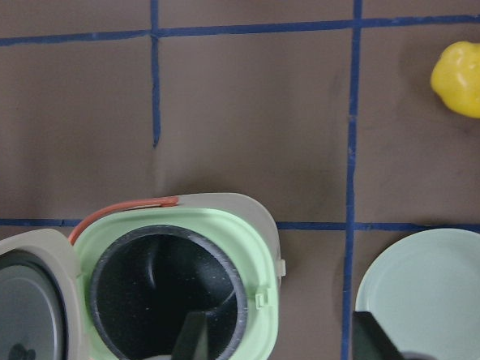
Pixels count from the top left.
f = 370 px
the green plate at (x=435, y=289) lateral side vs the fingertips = right
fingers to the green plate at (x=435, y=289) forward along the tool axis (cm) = 29.2
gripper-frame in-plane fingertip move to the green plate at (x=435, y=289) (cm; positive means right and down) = (21.4, 8.6)
